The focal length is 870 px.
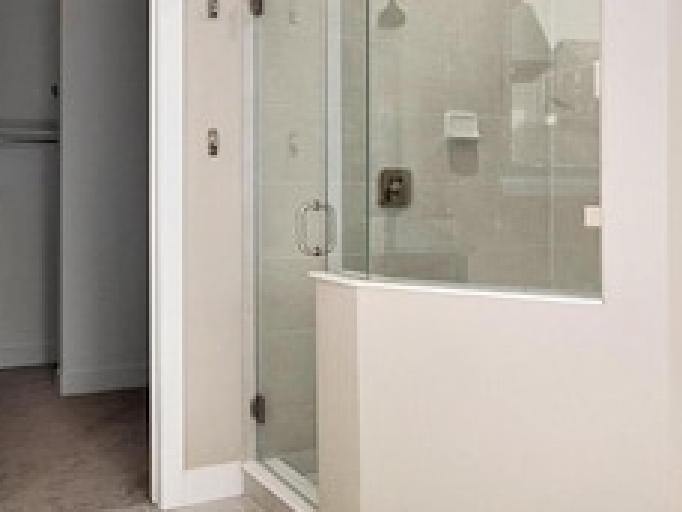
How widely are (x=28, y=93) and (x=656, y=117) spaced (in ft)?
15.9

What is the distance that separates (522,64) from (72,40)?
3419 millimetres

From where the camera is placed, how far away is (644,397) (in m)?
2.11

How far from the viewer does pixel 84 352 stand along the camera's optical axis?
540 centimetres

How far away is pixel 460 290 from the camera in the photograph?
7.95 feet

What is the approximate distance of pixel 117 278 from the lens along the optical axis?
219 inches

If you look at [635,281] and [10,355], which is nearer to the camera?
[635,281]

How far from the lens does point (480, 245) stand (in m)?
2.61

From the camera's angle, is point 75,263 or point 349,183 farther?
point 75,263

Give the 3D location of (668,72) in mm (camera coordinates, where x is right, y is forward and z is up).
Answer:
(798, 2029, 446)

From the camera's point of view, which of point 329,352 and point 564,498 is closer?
point 564,498

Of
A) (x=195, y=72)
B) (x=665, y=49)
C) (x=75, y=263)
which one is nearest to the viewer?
(x=665, y=49)

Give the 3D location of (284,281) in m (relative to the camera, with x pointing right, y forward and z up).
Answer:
(-0.20, 3.34, -0.09)

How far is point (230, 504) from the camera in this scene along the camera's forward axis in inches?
134

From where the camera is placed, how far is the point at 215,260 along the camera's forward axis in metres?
3.42

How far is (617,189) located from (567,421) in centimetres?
61

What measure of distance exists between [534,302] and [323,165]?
1103 millimetres

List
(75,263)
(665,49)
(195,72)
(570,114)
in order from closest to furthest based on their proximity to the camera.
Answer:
(665,49) → (570,114) → (195,72) → (75,263)

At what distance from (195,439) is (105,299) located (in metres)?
2.33

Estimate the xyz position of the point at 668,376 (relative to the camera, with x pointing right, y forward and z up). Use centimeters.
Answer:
(80, 208, -29)

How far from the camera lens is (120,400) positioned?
16.9 feet

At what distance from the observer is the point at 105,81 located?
5.45m

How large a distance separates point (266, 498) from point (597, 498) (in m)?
1.44
